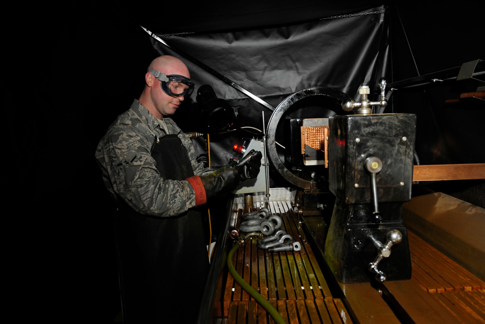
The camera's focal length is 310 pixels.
In this photo, of the camouflage sleeve at 143,177 and the black machine housing at 357,192, the more distant one is the camouflage sleeve.
Measured from the camera, the spot at pixel 198,188 is 123 centimetres away.
The Euclidean distance from the black machine housing at 357,192 to the spot at pixel 481,42 measures 86 centimetres.
Of the spot at pixel 481,42 and the spot at pixel 388,174, the one in front from the camera's view is the spot at pixel 388,174.
The distance of the spot at pixel 388,174 from the camouflage sleeve at 143,177 is about 81 centimetres.
The Euclidean distance from the spot at pixel 198,188 to the spot at pixel 137,113 measures 40 centimetres.
